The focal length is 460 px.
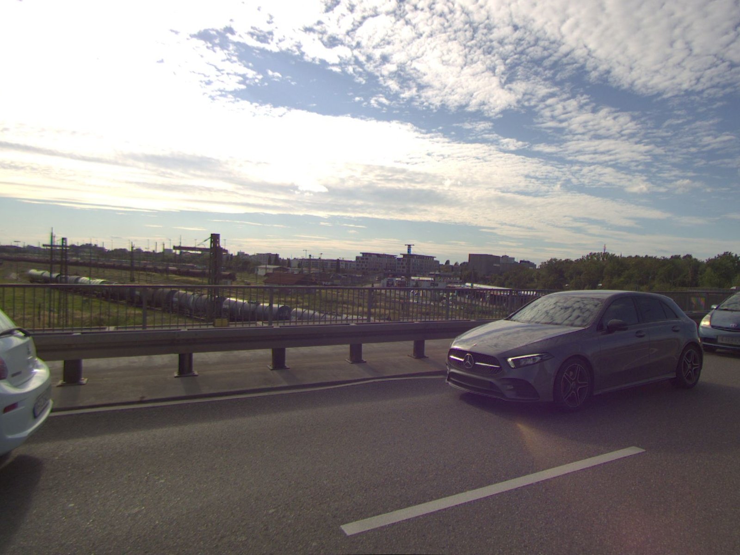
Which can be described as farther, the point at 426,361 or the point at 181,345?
the point at 426,361

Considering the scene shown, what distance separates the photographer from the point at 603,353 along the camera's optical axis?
566 centimetres

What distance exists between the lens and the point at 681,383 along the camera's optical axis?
261 inches

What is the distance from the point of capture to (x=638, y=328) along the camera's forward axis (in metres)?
5.99

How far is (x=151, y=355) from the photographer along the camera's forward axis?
735 centimetres

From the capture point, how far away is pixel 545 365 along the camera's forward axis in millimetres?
5155

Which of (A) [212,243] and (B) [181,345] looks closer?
(B) [181,345]

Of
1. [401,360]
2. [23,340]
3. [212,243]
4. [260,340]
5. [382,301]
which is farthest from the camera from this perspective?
[212,243]

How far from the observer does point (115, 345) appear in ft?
19.6

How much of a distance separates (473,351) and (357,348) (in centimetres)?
262

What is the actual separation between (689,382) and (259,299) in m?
7.86

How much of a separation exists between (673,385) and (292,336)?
18.8 ft

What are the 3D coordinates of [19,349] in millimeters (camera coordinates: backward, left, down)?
(-3628, 2666, 528)

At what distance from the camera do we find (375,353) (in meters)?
8.01

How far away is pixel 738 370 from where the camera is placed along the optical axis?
7.58 m

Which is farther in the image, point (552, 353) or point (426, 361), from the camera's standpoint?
point (426, 361)

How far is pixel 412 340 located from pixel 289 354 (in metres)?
2.20

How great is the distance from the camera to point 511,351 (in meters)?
5.25

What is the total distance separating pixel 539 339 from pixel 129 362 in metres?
5.79

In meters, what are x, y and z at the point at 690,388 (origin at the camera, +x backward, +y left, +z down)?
(-6.39, -4.68, 1.55)

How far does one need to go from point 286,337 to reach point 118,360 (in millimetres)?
2472

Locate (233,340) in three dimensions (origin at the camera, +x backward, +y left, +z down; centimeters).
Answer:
(-659, 194, 86)

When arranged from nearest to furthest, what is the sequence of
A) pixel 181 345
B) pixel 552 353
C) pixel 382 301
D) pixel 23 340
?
pixel 23 340, pixel 552 353, pixel 181 345, pixel 382 301
